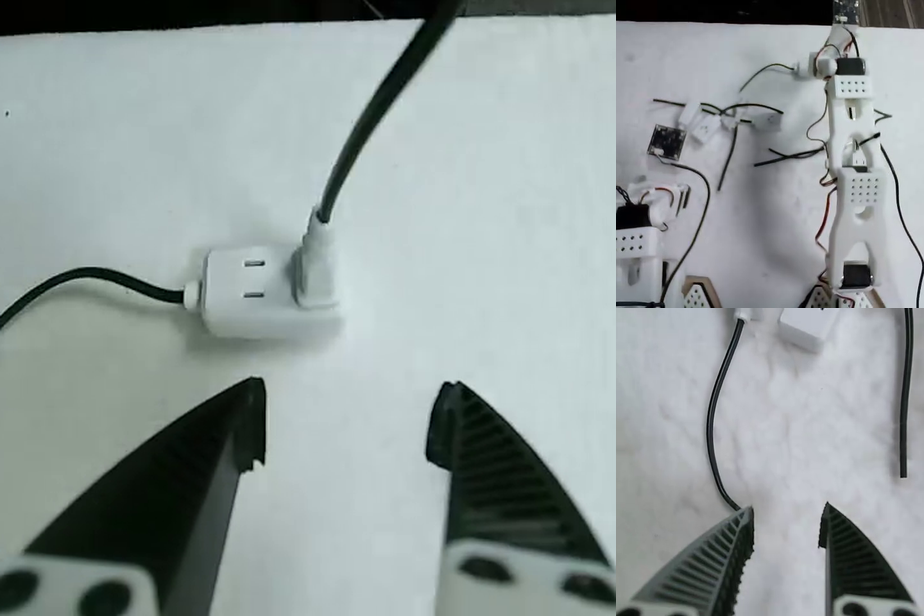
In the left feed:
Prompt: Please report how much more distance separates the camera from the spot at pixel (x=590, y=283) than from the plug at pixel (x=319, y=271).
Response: Approximately 3.0 cm.

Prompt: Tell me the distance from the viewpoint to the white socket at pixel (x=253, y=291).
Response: Approximately 19.2 cm.

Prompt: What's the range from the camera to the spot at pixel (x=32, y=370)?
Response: Approximately 21.3 cm.

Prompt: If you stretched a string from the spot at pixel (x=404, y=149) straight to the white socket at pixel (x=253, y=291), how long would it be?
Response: Approximately 8.6 cm.

